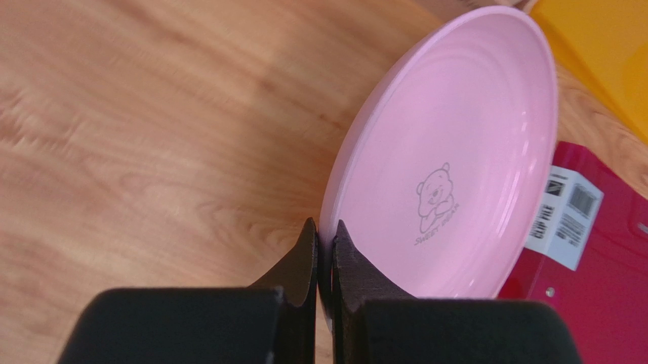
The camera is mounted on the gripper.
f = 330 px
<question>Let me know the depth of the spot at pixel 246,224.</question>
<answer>Around 19.9 centimetres.</answer>
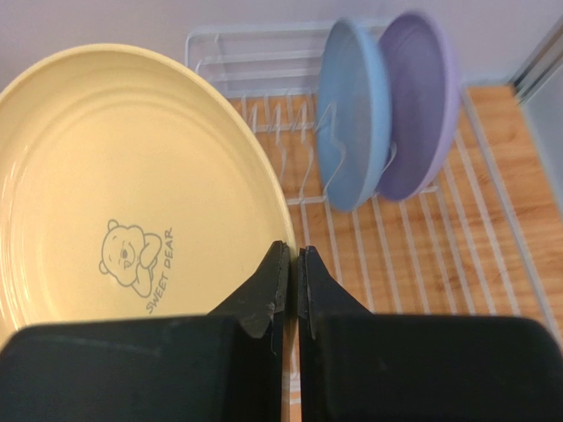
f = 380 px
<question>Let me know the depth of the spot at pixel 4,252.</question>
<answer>Around 20.0 centimetres.</answer>
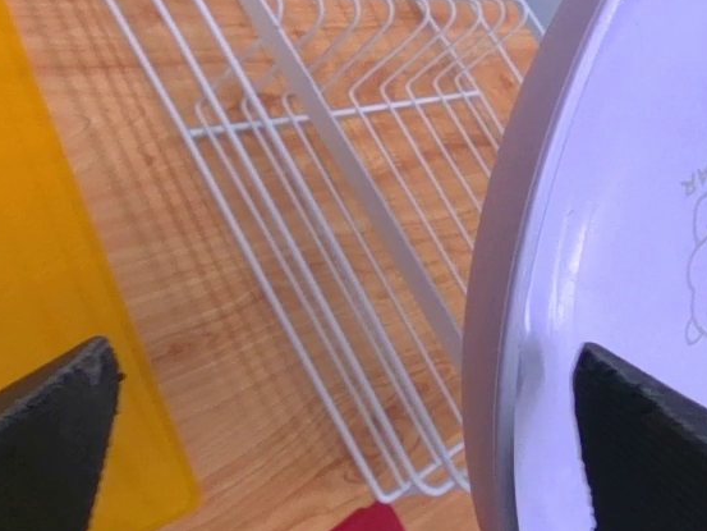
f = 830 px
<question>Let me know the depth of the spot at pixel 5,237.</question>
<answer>Around 32.4 centimetres.</answer>
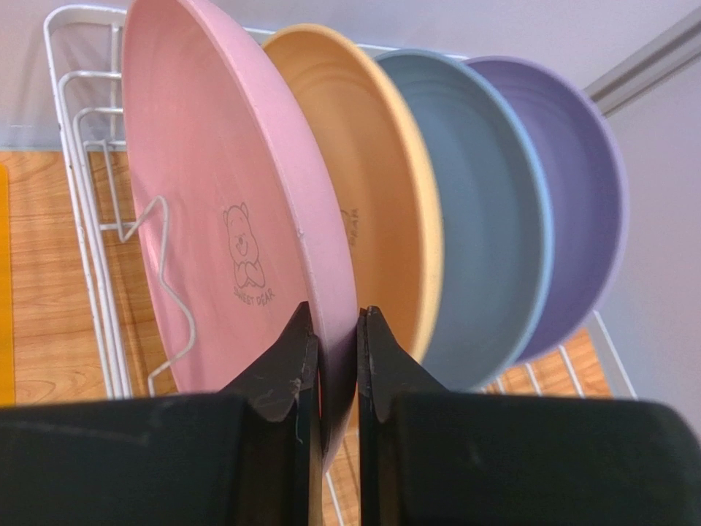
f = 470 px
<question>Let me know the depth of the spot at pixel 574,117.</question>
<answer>Around 25.8 centimetres.</answer>
